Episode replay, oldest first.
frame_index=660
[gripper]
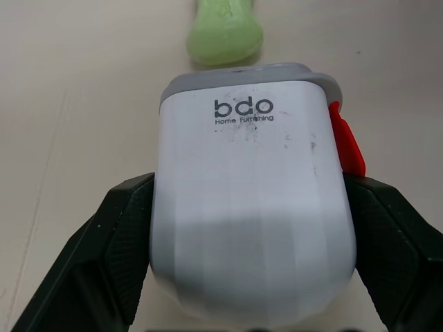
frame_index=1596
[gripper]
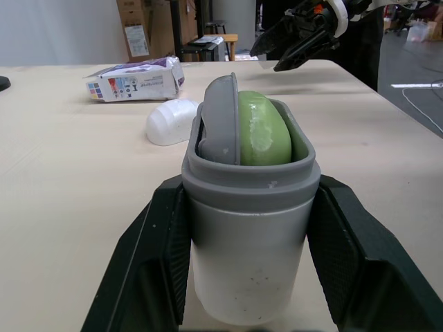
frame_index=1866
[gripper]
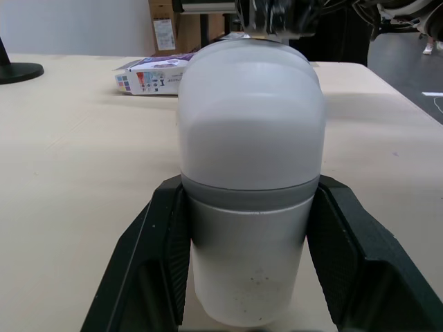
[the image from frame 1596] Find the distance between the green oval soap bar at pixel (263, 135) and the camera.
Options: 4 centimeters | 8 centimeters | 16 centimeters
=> 8 centimeters
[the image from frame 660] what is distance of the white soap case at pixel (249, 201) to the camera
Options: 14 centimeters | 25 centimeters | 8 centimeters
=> 8 centimeters
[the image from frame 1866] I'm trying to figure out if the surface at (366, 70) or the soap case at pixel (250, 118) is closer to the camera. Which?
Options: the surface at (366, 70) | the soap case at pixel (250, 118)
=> the soap case at pixel (250, 118)
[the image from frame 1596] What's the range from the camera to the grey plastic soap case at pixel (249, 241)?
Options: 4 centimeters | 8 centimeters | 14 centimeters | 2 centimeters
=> 8 centimeters
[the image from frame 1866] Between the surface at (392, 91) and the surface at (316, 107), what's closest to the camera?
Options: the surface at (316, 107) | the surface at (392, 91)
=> the surface at (316, 107)
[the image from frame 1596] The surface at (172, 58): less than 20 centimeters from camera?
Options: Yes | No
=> No
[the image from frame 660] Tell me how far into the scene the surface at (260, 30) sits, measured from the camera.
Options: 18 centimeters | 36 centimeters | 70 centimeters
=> 18 centimeters
